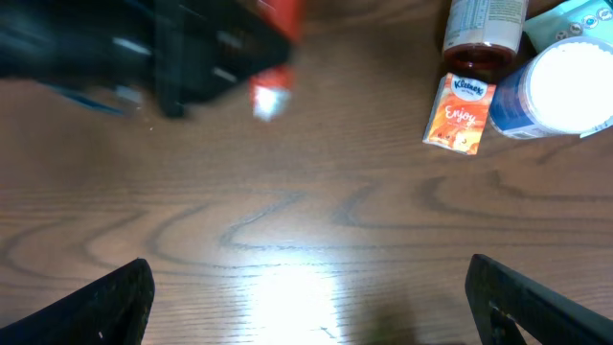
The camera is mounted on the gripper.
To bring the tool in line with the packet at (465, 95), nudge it right.
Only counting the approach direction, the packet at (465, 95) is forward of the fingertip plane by 0.24 meters.
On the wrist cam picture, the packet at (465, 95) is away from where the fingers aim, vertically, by 0.01 meters up.
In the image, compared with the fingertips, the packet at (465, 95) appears higher.
